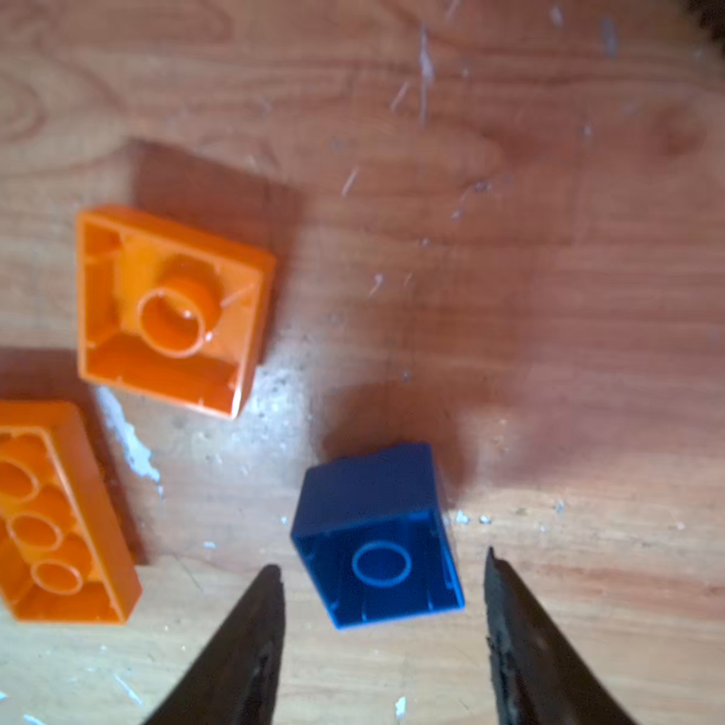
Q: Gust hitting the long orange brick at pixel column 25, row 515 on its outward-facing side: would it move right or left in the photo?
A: right
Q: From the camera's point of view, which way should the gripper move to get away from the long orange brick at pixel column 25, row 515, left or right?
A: right
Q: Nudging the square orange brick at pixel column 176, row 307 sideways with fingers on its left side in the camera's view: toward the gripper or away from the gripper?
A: toward the gripper
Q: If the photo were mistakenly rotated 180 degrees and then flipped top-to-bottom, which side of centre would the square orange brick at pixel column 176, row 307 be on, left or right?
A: right
